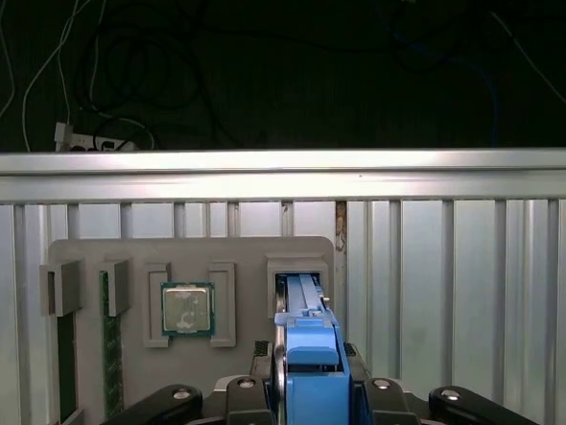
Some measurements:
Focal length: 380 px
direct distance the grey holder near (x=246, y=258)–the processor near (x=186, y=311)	5 centimeters
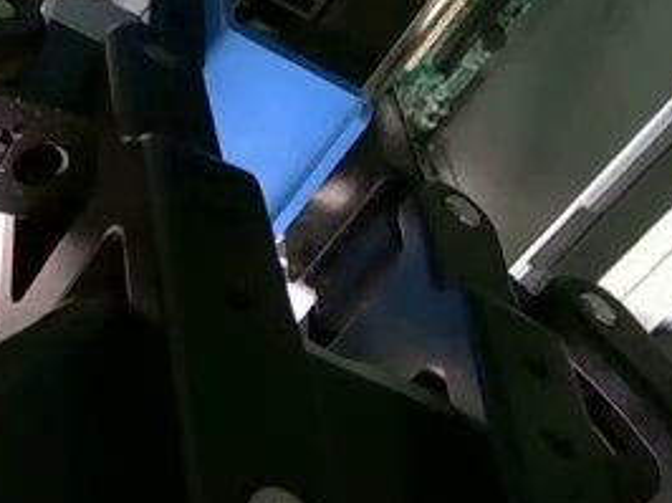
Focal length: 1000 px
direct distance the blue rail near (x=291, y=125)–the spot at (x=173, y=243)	6 centimeters
